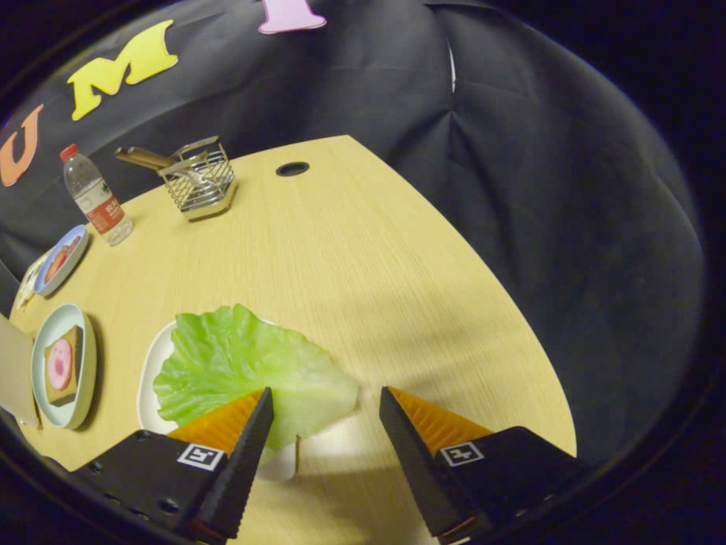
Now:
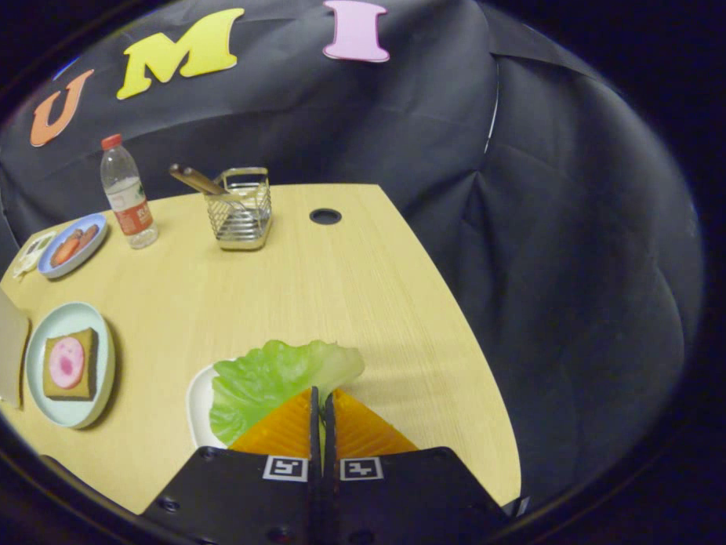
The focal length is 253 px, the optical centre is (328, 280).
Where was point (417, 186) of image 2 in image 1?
[394, 133]
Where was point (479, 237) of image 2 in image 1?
[471, 175]
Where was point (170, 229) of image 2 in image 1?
[143, 219]
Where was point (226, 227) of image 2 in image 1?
[191, 201]
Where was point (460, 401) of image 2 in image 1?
[482, 340]
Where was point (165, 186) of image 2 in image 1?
[137, 186]
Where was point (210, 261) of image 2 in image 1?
[178, 235]
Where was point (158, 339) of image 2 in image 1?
[133, 321]
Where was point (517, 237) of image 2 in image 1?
[510, 168]
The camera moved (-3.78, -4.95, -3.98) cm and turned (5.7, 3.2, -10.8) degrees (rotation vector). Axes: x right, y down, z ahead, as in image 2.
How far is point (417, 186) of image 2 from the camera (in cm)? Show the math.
In image 1: (394, 133)
Lens distortion: too large to triangulate
Estimated depth ≈ 69.4 cm
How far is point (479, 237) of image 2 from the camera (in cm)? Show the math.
In image 1: (471, 175)
Lens distortion: too large to triangulate
Estimated depth ≈ 63.6 cm
